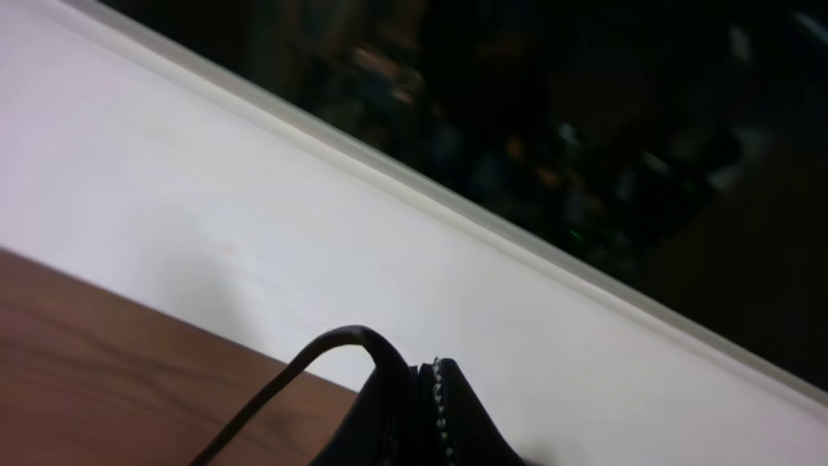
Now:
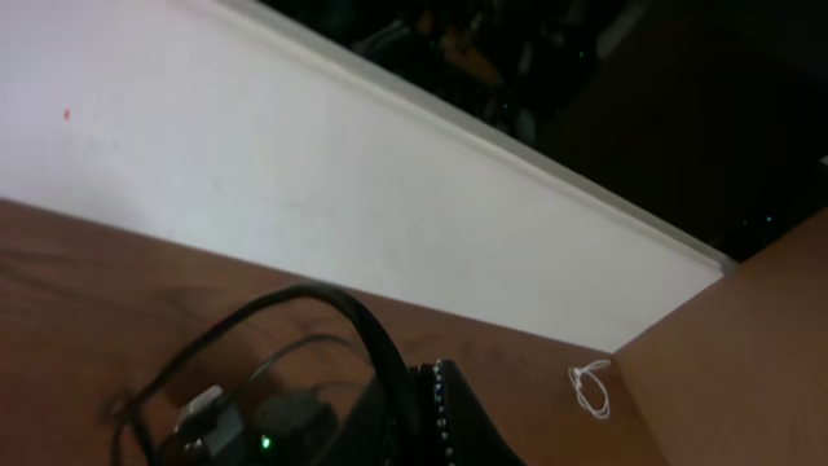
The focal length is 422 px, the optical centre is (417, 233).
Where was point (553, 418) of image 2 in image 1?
out of view
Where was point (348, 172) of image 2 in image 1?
[462, 314]
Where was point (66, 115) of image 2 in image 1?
[229, 250]
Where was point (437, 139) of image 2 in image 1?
[555, 288]
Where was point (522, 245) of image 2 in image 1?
[641, 403]
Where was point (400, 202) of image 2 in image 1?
[510, 346]
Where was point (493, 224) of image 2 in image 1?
[609, 378]
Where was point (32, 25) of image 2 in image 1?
[225, 182]
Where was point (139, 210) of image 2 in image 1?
[265, 331]
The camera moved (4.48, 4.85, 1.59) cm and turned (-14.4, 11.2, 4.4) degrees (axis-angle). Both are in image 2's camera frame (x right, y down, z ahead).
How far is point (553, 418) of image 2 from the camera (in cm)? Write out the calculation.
Same point in image 1: out of view, so can't triangulate
Depth ≈ 85.7 cm
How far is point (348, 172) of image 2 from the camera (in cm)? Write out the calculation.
Same point in image 1: (462, 314)
Lens distortion: small
Without the rotation = (462, 314) rotated by (14.4, -11.2, -4.4) degrees = (381, 206)
Disparity in y = 206 - 172 = 34 px
Pixels from centre = 206 - 233 = -27 px
Depth = (focal length × move down - pixels from centre × move ahead) / disparity = (422 × 4.85 - (-27) × 1.59) / 34 = (2046.7 - (-42.93)) / 34 = 2089.63 / 34 = 61.5 cm
